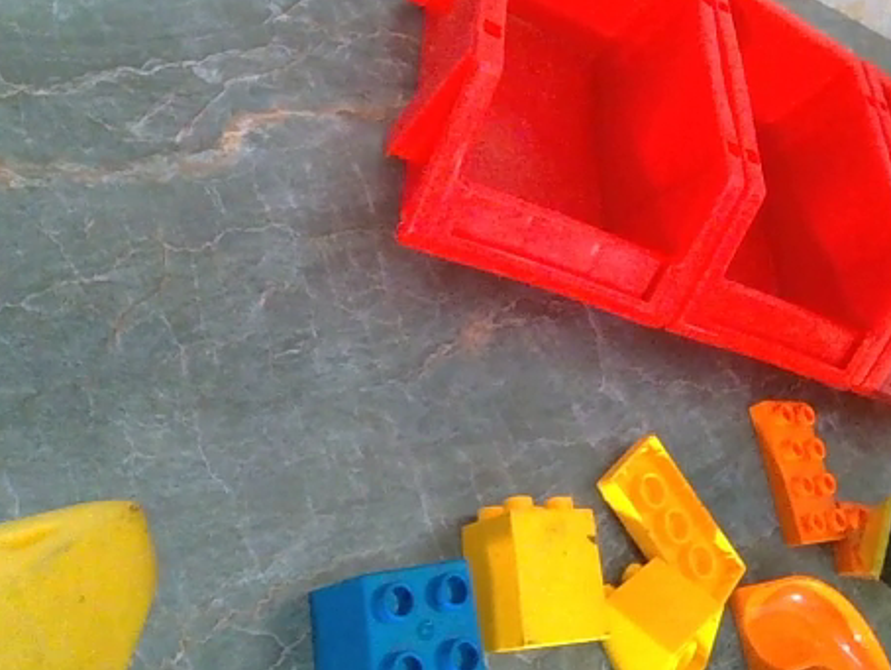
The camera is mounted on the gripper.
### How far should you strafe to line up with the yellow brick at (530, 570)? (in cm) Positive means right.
0.2

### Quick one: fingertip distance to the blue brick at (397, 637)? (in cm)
12.1

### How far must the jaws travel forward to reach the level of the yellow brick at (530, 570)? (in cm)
9.5

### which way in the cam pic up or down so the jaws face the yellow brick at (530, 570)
down

